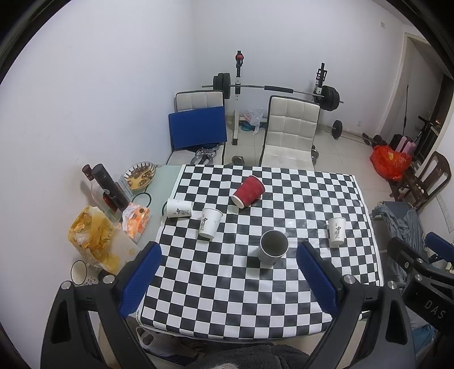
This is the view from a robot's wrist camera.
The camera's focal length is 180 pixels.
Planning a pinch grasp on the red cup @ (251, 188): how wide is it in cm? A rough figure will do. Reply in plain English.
Maybe 8 cm.
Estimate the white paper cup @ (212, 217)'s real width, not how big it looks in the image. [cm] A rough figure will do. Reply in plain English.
Around 6 cm, I'd say.
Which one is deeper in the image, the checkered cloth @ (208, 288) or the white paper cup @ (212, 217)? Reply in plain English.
That would be the white paper cup.
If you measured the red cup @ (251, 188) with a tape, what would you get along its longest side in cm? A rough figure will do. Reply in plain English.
Estimated 12 cm.
